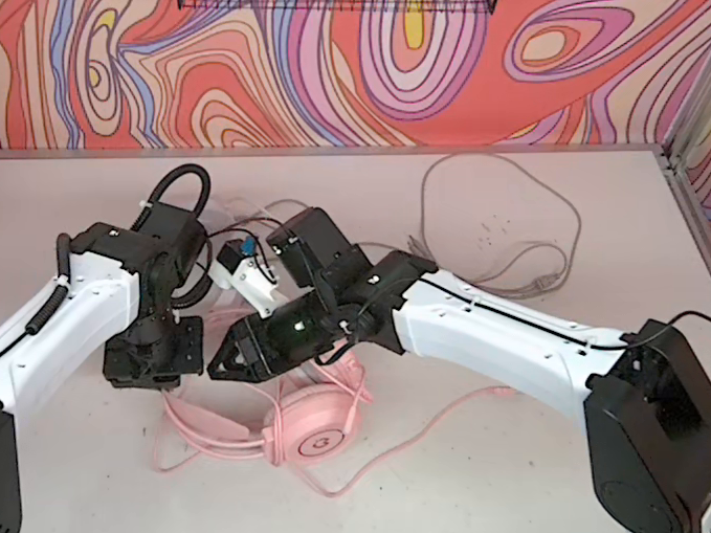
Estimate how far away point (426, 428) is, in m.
0.944
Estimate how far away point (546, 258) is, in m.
1.065
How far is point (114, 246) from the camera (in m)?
0.640
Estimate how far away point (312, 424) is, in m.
0.776
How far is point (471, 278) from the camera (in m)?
1.075
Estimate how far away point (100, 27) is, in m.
1.114
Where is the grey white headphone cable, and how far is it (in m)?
(578, 235), 1.141 m
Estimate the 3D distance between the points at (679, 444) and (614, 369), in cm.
7.0
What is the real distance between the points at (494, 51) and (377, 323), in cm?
65.4
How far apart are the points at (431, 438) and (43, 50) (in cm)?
77.1
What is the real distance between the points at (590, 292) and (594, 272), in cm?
3.7
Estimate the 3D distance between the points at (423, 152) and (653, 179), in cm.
36.5
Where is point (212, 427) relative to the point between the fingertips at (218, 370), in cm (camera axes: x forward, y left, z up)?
-4.1, 0.3, -5.3
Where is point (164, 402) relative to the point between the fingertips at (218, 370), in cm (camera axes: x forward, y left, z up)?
-2.0, 5.6, -3.1
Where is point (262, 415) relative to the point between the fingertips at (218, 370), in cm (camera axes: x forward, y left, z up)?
-3.6, -4.9, -4.1
